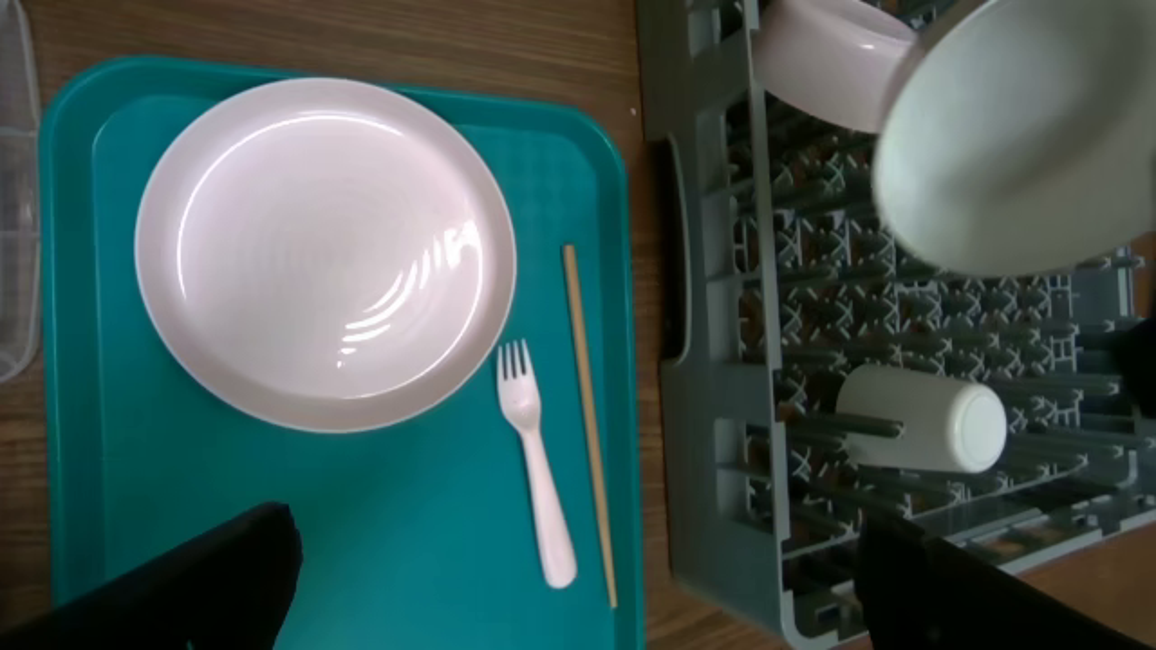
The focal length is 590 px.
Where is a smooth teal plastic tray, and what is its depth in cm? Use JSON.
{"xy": [407, 497], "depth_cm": 33.7}
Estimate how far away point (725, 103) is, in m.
0.347
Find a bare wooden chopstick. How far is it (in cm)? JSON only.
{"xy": [568, 250], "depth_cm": 37.6}
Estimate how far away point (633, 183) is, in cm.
40.4
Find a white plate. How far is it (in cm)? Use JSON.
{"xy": [327, 264], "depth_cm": 31.9}
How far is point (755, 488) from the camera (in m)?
0.349
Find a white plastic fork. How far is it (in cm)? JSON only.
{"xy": [519, 398], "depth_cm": 35.9}
